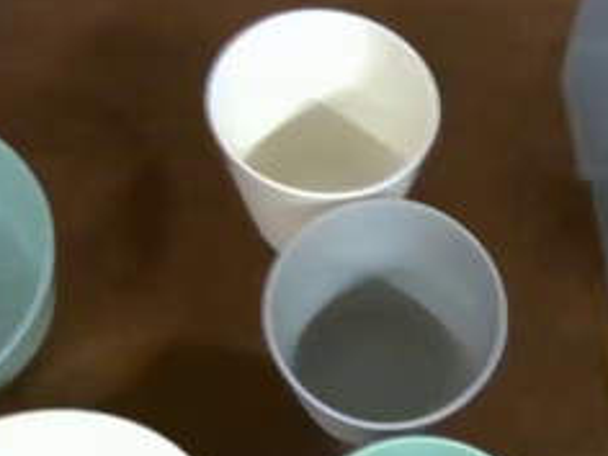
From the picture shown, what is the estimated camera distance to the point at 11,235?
0.364 m

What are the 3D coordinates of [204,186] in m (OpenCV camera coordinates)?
(-0.040, -0.017, 0.382)

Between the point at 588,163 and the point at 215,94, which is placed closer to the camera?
the point at 215,94

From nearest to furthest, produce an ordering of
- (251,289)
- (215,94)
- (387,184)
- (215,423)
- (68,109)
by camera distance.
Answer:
(387,184) → (215,94) → (215,423) → (251,289) → (68,109)

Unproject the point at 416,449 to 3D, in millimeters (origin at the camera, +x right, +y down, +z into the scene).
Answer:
(34, 69, 255)

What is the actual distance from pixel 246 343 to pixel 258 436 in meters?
0.038

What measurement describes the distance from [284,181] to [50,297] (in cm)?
10.4

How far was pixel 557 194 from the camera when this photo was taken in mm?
380

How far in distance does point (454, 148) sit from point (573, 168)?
0.057m

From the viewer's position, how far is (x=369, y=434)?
0.861ft

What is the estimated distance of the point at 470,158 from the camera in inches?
15.28

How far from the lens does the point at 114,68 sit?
0.408m

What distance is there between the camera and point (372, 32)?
12.44 inches

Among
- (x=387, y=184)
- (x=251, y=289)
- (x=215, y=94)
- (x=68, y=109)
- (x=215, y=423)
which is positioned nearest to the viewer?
(x=387, y=184)

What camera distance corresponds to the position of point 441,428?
1.092 feet

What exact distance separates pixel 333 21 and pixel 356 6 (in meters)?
0.116

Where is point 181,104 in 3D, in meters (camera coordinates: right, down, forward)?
(-0.051, -0.053, 0.400)

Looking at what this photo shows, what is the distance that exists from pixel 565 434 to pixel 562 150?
5.43 inches

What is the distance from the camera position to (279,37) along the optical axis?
0.320 m

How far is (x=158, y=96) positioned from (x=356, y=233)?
14.5cm

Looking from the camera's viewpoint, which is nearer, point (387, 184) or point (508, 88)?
point (387, 184)

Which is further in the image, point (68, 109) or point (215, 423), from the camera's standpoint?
point (68, 109)

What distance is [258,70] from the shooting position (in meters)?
0.328
